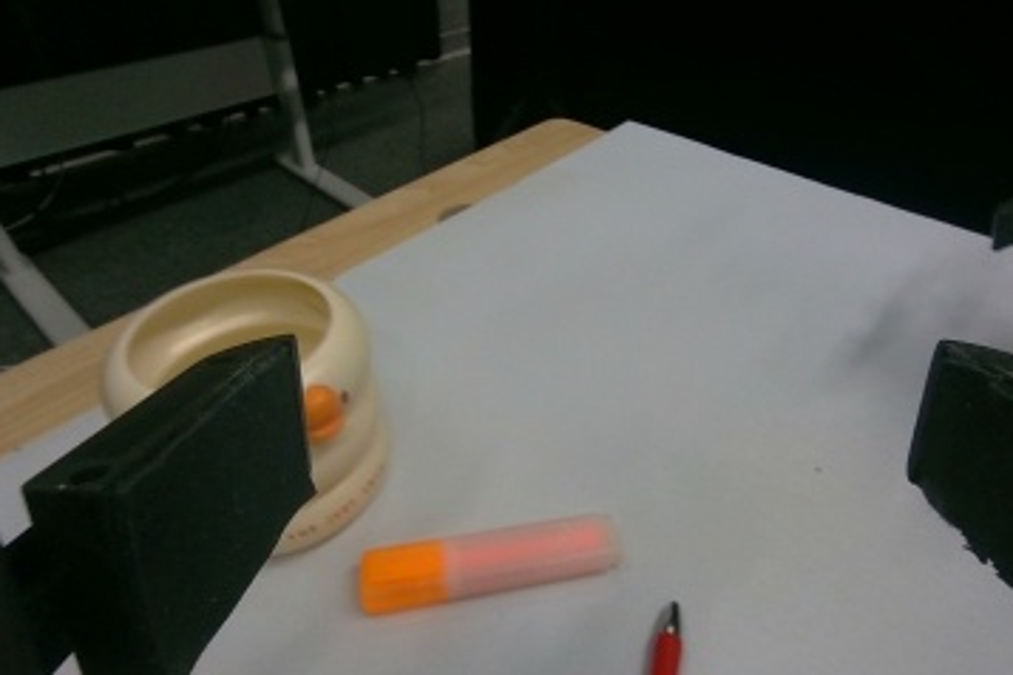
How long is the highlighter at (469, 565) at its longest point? The maximum extent of the highlighter at (469, 565) is roughly 114 mm.
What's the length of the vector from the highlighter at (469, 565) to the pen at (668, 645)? Between the highlighter at (469, 565) and the pen at (668, 645), the distance is 89 mm.
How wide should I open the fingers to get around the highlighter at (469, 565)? The width across the highlighter at (469, 565) works out to 25 mm.
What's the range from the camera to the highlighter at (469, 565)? The estimated depth of the highlighter at (469, 565) from the camera is 268 mm.
